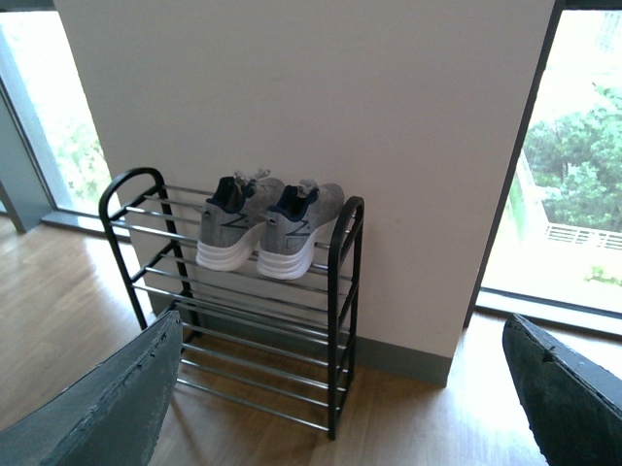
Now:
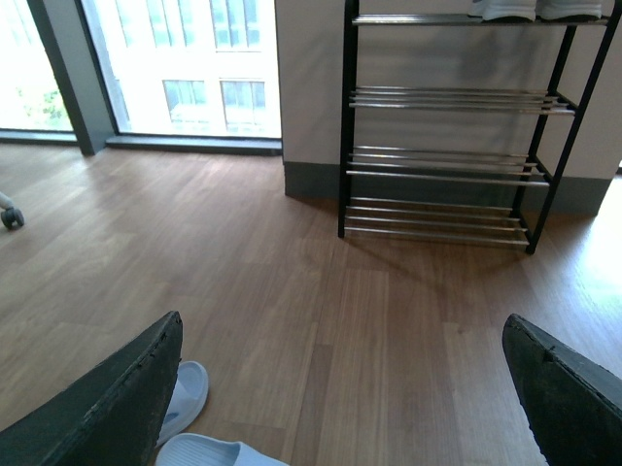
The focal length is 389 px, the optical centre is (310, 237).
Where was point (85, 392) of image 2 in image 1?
on the gripper
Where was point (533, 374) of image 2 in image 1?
on the gripper
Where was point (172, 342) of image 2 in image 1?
on the gripper
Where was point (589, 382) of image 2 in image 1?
on the gripper
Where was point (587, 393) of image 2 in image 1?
on the gripper
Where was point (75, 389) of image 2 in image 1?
on the gripper
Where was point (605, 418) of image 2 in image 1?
on the gripper
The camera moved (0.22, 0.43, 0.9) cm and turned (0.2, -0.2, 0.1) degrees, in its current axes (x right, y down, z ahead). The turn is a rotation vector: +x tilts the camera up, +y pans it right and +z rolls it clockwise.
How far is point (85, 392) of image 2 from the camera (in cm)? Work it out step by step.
Same point in image 1: it moves with the camera, so can't triangulate
Depth by eye ≈ 6.8 cm
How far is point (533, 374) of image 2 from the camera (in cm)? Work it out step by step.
Same point in image 1: it moves with the camera, so can't triangulate
Depth by eye ≈ 8.7 cm
